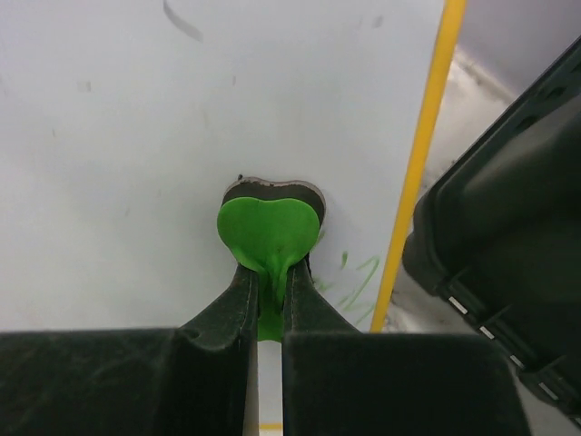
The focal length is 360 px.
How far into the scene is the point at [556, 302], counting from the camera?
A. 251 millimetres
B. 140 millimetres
B. 140 millimetres
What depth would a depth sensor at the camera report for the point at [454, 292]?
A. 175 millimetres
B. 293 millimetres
A. 175 millimetres
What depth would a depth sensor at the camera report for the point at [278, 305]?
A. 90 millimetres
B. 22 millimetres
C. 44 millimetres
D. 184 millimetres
A. 90 millimetres
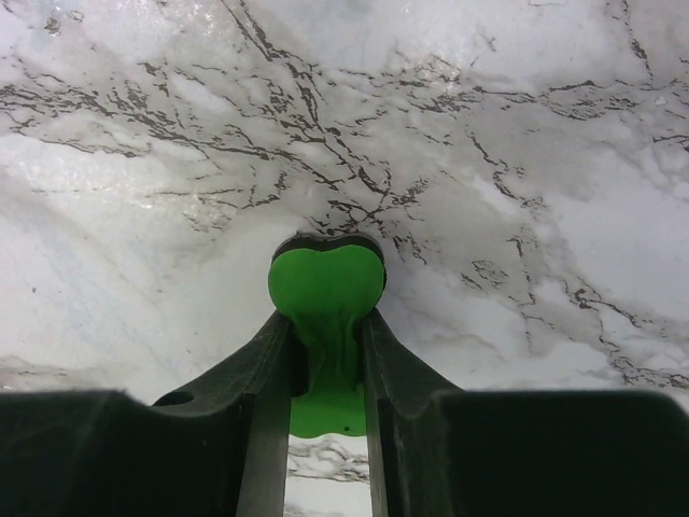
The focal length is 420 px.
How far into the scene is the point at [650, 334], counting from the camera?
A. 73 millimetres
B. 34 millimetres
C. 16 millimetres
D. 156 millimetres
D. 156 millimetres
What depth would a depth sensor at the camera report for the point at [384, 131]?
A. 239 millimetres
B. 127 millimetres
B. 127 millimetres
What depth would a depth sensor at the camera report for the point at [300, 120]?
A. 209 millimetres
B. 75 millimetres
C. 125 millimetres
C. 125 millimetres
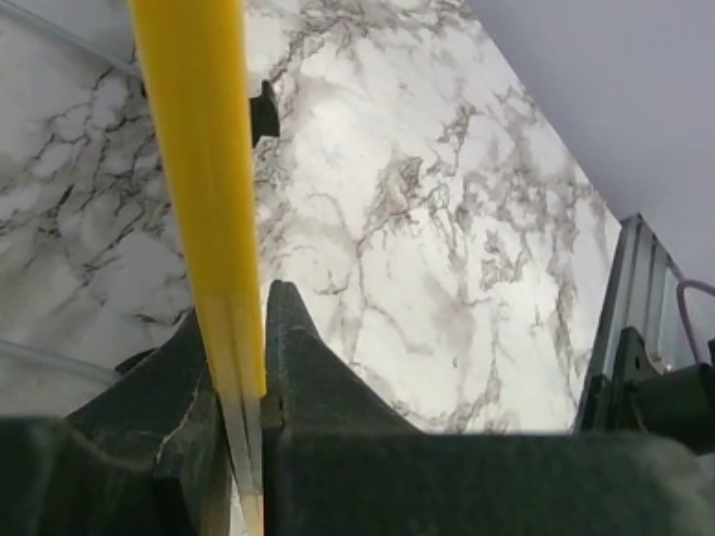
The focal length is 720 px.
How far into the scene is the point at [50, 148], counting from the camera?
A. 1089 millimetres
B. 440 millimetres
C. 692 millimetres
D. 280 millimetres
D. 280 millimetres
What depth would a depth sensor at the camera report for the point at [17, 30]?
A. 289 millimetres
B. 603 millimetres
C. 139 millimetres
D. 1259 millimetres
A. 289 millimetres
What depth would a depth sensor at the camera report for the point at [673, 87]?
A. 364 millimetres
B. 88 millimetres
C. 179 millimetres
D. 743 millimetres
D. 743 millimetres
